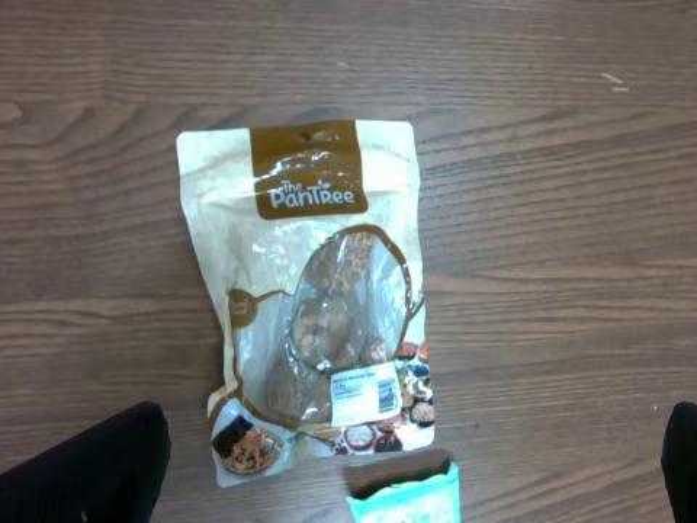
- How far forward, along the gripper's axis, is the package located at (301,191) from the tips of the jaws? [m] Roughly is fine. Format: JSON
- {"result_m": 0.21}
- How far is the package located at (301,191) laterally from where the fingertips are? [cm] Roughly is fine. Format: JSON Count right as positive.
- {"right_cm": -7}
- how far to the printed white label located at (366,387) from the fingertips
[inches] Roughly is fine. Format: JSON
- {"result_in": 9}
